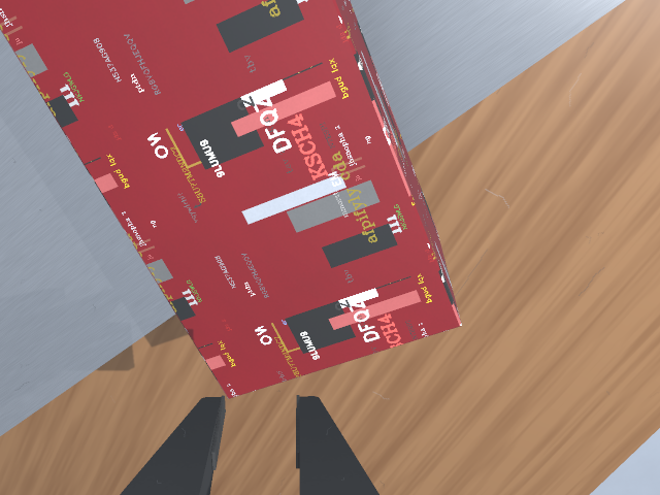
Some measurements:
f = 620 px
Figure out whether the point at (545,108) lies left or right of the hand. right
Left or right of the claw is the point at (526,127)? right
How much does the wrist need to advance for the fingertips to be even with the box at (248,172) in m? 0.071
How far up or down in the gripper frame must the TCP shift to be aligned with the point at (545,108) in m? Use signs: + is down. -0.045
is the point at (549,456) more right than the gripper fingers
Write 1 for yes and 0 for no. 1
